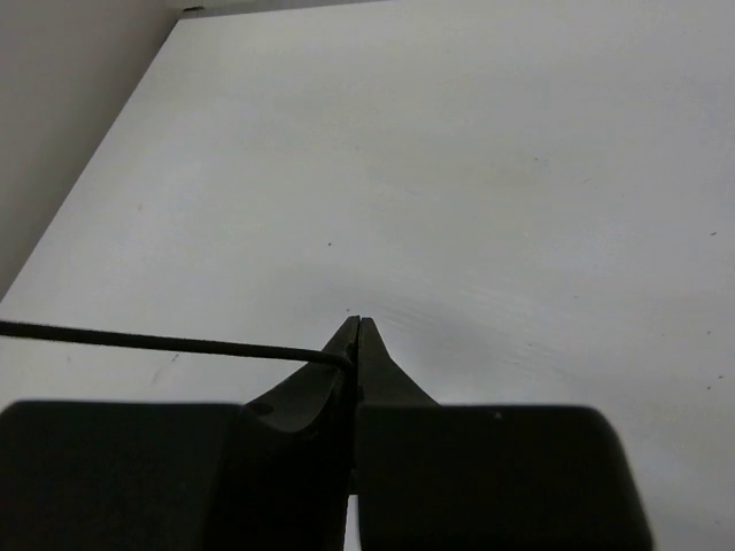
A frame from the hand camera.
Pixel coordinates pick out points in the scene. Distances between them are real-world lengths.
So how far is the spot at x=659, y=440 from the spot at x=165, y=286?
Around 0.402m, point to point.
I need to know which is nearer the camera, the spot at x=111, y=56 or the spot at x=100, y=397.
The spot at x=100, y=397, I think.
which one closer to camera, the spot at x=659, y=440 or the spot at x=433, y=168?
That would be the spot at x=659, y=440.
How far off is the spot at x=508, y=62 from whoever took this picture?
It's about 0.363m away.
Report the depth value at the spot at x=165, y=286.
I'd say 0.423m.
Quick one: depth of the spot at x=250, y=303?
It's 0.372m away.
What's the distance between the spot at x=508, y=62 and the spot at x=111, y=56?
Estimated: 0.560m.
